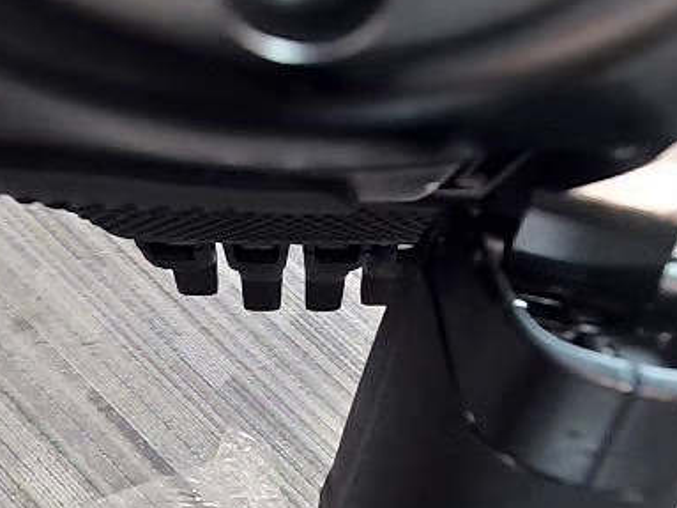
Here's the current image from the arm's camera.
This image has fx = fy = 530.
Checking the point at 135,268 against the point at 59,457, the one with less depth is the point at 59,457.
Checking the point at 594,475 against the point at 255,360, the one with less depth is the point at 594,475.
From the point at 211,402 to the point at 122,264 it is 21 cm.
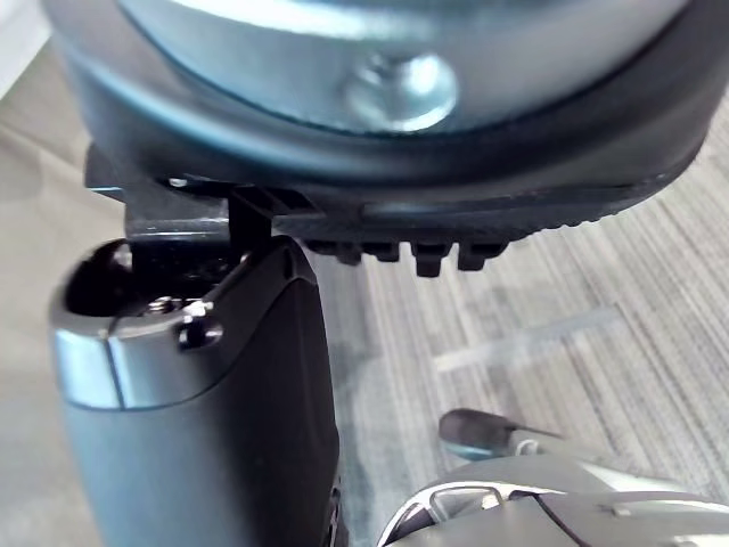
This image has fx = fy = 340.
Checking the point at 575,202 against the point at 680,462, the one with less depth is the point at 575,202.
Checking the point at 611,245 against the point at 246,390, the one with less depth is the point at 246,390.
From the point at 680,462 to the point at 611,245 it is 33 cm.
